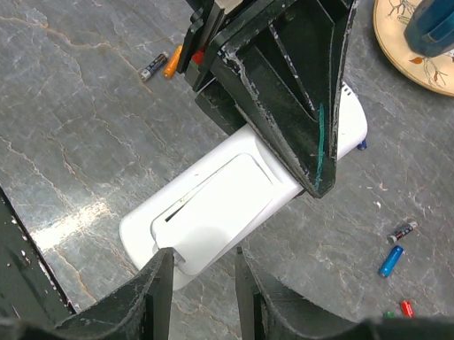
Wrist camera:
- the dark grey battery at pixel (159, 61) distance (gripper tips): 31.1 centimetres
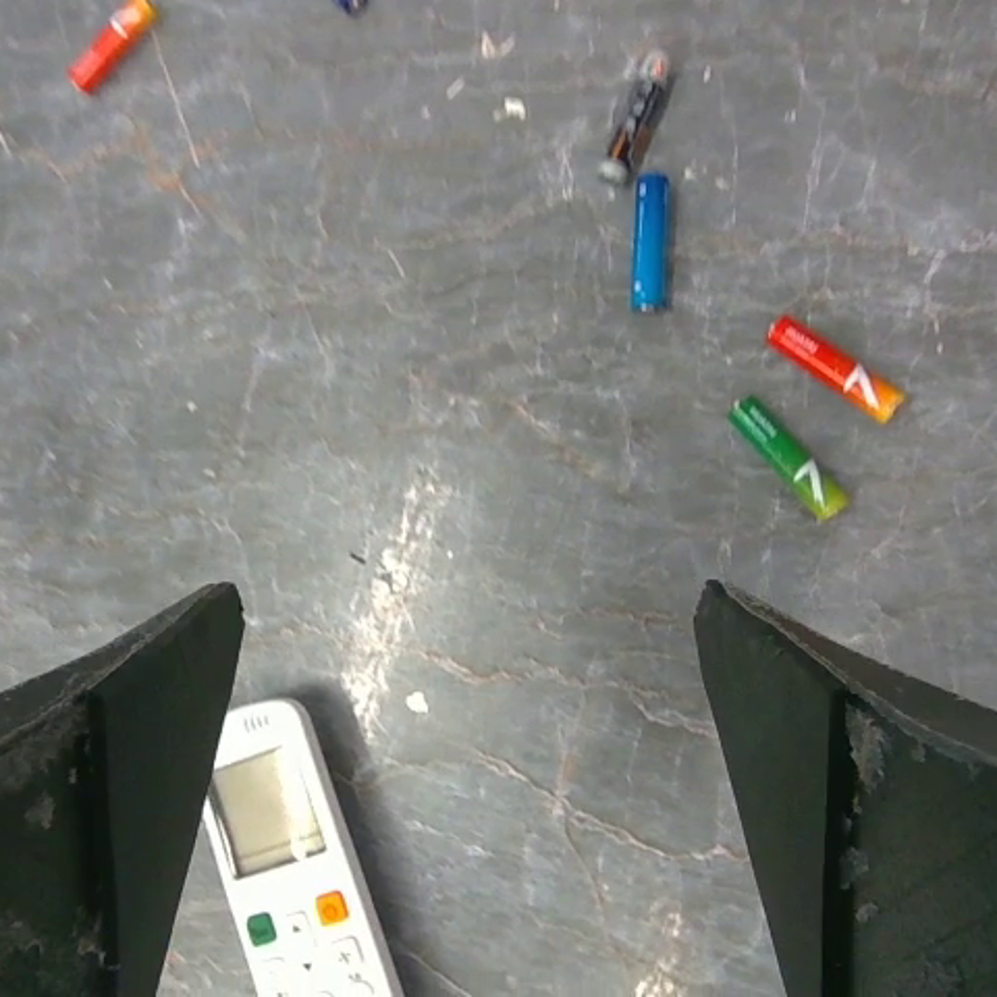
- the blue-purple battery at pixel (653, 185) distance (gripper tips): 16.5 centimetres
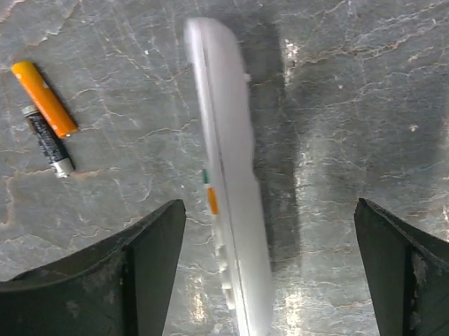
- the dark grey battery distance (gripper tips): 13.3 centimetres
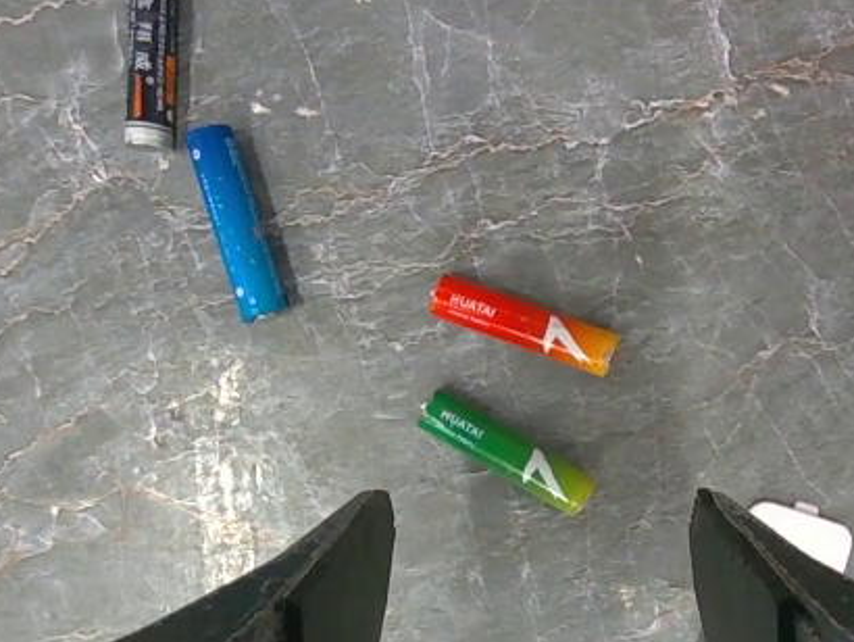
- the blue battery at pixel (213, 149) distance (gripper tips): 10.6 centimetres
